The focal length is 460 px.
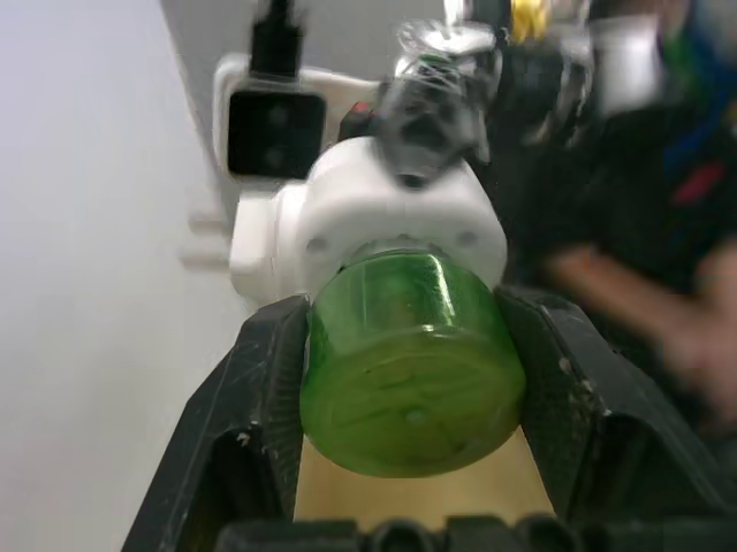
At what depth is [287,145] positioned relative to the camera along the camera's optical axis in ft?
0.675

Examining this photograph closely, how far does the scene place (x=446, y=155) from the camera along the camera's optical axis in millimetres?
108

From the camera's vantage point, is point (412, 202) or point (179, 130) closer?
point (412, 202)

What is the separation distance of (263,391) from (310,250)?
0.150 feet

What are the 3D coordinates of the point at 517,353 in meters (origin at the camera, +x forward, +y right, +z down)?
(0.083, 0.028, 0.014)

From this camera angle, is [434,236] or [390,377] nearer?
[390,377]

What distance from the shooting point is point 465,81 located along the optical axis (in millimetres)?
136

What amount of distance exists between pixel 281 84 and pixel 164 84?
46.5 centimetres

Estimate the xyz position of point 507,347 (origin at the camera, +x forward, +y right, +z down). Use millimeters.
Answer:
(79, 24, 13)

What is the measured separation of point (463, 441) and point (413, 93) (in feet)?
0.282

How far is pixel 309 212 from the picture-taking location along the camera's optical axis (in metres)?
0.103

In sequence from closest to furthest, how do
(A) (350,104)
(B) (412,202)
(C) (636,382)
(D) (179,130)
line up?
(C) (636,382) < (B) (412,202) < (A) (350,104) < (D) (179,130)

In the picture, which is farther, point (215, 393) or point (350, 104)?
point (350, 104)

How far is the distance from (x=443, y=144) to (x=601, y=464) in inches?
3.00

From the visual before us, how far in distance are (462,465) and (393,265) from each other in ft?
0.136

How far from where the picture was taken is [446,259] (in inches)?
3.99

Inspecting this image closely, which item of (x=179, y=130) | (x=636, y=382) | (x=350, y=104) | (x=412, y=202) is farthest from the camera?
(x=179, y=130)

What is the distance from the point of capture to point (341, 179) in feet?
0.351

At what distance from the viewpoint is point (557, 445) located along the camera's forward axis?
7.0 centimetres

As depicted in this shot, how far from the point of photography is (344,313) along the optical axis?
82mm

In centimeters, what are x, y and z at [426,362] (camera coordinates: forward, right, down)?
(7.4, 1.0, 1.4)

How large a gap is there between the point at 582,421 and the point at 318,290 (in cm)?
6.7

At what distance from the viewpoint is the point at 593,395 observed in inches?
2.41
